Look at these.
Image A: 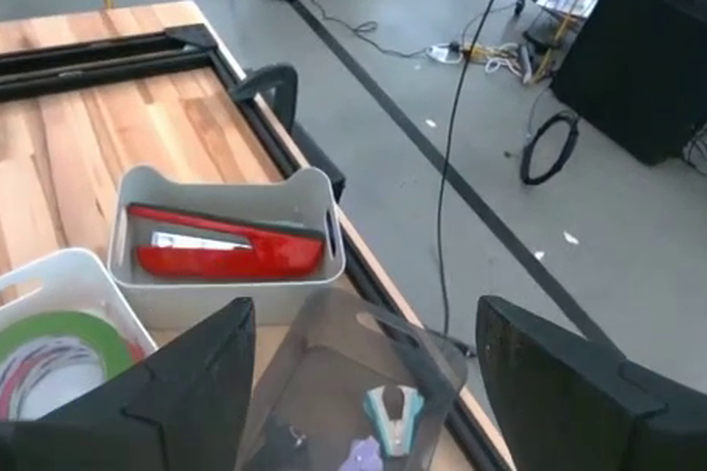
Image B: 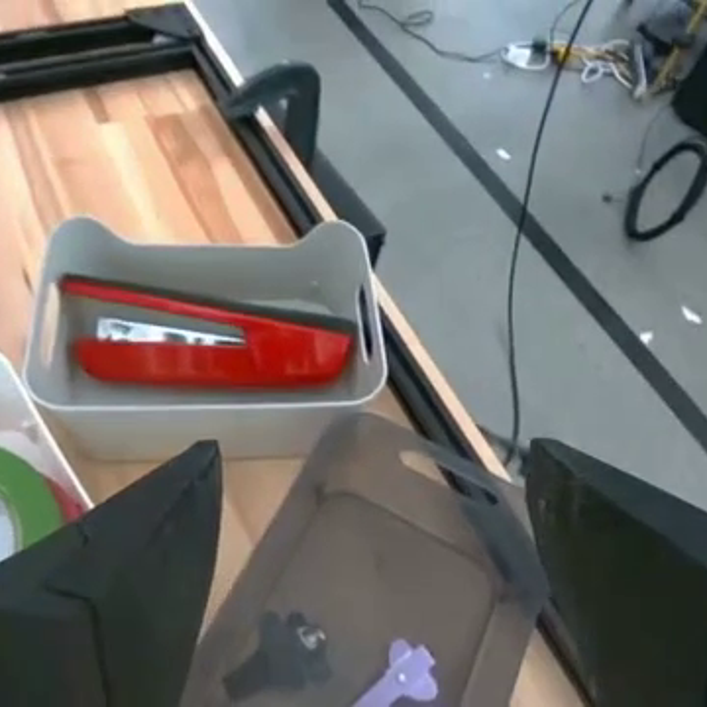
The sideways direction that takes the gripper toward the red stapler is left.
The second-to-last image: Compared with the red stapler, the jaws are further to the right in the image.
